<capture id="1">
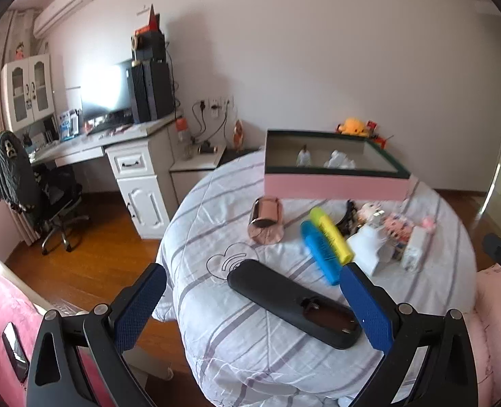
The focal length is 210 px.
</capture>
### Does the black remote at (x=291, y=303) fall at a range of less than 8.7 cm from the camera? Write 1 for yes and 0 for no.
0

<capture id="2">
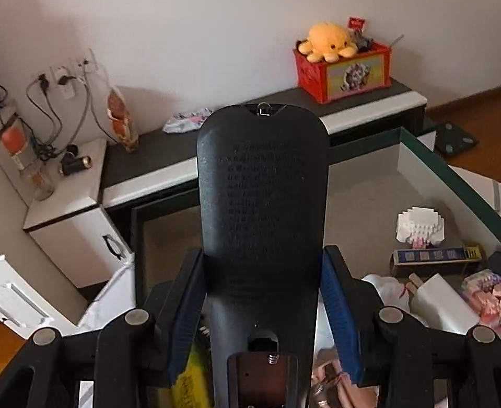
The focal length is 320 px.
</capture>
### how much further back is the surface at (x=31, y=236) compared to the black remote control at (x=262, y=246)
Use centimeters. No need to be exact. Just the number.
77

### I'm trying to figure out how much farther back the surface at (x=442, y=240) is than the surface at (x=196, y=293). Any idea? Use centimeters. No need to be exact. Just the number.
14

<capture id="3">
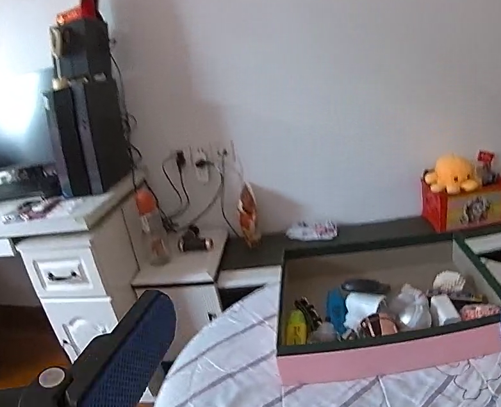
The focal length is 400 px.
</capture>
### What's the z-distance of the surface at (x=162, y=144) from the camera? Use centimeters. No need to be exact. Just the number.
151

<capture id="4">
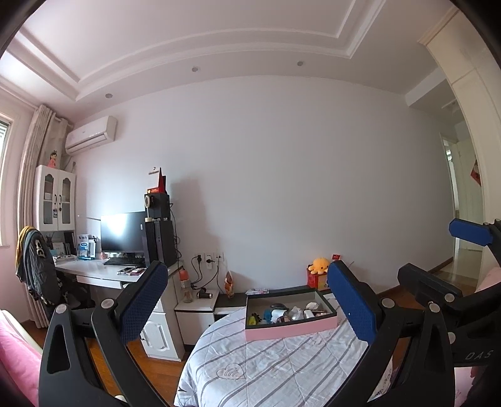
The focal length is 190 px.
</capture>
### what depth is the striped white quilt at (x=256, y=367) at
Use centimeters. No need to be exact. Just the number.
34

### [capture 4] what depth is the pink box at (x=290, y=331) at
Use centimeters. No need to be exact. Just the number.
46

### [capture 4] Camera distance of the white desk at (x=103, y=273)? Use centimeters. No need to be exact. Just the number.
111

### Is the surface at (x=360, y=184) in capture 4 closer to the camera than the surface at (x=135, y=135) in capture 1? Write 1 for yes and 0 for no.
0

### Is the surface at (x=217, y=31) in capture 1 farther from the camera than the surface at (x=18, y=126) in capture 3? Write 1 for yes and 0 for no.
0

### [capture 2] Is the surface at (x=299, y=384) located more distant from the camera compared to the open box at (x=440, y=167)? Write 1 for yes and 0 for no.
0

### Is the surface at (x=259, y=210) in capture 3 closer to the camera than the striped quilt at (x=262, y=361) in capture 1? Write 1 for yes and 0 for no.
0

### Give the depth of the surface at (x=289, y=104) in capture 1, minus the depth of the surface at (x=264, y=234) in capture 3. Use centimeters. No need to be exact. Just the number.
-29

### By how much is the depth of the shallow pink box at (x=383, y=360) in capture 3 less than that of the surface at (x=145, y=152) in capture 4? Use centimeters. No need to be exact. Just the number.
132

